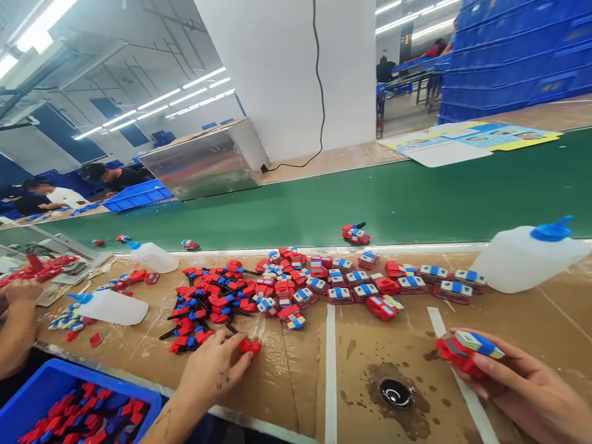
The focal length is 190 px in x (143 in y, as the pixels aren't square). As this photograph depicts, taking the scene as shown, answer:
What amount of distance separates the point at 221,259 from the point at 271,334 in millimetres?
325

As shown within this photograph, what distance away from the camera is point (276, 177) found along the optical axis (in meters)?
1.168

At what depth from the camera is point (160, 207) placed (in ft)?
4.224

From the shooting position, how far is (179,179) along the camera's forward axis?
6.033 feet

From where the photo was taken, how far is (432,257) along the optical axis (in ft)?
1.615

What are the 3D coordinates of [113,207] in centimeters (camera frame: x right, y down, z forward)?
(-148.8, -16.1, 134.6)

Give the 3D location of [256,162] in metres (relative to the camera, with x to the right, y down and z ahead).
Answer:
(-0.225, -0.439, 1.050)

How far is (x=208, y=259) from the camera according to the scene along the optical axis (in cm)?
63.4

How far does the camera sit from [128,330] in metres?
0.466

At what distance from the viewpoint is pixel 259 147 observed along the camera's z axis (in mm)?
1120

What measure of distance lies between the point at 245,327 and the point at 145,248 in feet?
1.425

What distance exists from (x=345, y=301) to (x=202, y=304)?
0.332 metres

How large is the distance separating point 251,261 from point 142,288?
0.413 m

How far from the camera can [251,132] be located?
3.494ft

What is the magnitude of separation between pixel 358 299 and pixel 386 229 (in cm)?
117.5

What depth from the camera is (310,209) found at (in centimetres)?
156.3

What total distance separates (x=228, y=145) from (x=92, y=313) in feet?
3.064

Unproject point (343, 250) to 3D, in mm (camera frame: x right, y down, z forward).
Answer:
(123, 100, 553)
